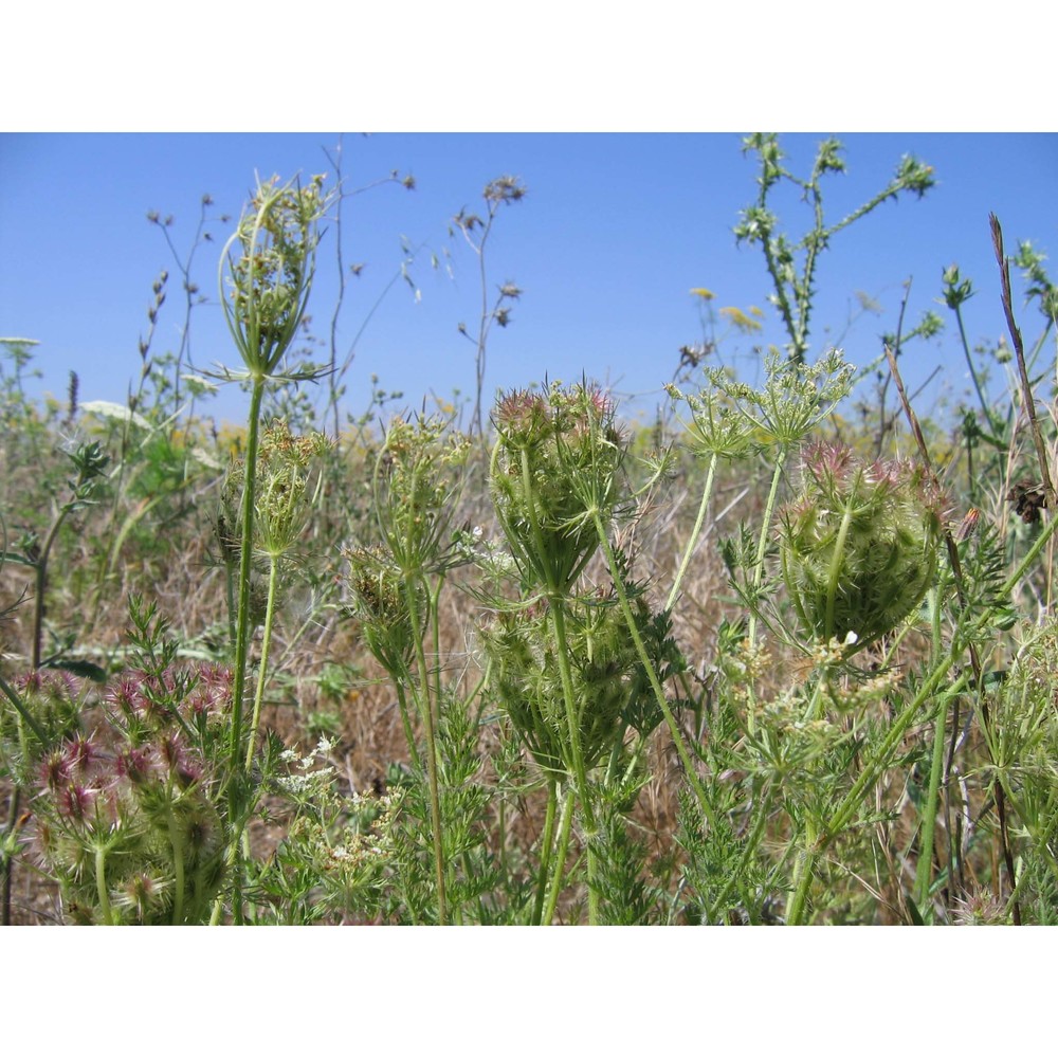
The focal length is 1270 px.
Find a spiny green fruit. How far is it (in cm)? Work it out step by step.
Pixel: (554, 476)
Edges: (548, 586), (559, 383)
Size in pixels = √((559 − 548)² + (586 − 383)²) = 203 px
Physical size ≈ 5.0 cm
Depth = focal length × physical size / size in pixels = 1270 × 5.0 / 203 = 31.3 cm
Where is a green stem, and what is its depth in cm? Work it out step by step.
Pixel: (245, 573)
Edges: (233, 773), (258, 377)
Size in pixels = √((258 − 233)² + (773 − 377)²) = 397 px
Physical size ≈ 9.2 cm
Depth = focal length × physical size / size in pixels = 1270 × 9.2 / 397 = 29.4 cm
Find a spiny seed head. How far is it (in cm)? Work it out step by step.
Pixel: (858, 545)
Edges: (847, 651), (869, 464)
Size in pixels = √((869 − 847)² + (651 − 464)²) = 188 px
Physical size ≈ 4.5 cm
Depth = focal length × physical size / size in pixels = 1270 × 4.5 / 188 = 30.4 cm
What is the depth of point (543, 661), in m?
0.328
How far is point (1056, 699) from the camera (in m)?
0.316
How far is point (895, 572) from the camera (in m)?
0.300
